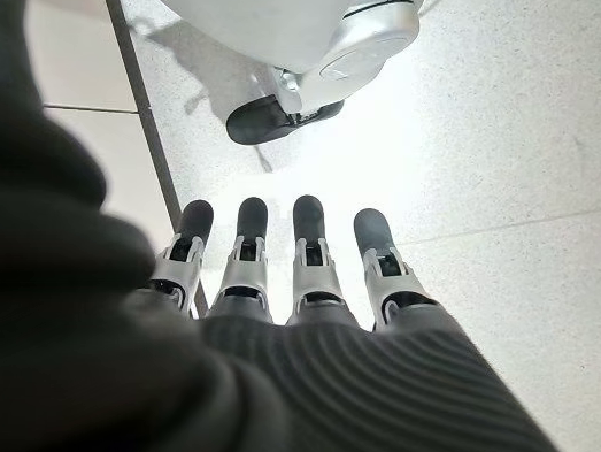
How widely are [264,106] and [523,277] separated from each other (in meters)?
0.483

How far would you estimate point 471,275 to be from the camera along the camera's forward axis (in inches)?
23.11

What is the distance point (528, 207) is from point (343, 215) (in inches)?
10.65

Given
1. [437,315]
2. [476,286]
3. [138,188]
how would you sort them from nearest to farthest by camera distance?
1. [437,315]
2. [138,188]
3. [476,286]

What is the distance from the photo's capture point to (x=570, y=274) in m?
0.588

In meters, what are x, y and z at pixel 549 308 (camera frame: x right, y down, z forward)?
(0.392, 0.130, 0.601)

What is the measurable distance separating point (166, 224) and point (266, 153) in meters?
0.194

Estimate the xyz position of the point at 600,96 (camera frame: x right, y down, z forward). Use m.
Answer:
(0.416, -0.183, 0.521)

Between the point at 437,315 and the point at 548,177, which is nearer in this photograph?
the point at 437,315

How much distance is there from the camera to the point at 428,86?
519 mm

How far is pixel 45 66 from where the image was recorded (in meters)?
0.284

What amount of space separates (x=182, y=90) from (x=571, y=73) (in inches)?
22.14

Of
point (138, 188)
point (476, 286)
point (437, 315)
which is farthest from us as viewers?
point (476, 286)

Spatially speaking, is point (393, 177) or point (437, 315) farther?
point (393, 177)

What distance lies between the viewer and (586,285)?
0.592m

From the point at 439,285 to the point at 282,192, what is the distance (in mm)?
295

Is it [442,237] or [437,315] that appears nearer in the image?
[437,315]

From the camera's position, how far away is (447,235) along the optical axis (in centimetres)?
57.2

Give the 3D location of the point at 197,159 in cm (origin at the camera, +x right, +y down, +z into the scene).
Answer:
(-17.1, -11.1, 54.6)

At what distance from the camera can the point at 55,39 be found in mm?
307

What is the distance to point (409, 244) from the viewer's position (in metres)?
0.575

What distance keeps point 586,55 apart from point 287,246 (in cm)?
49.9

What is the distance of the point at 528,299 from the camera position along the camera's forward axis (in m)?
0.597
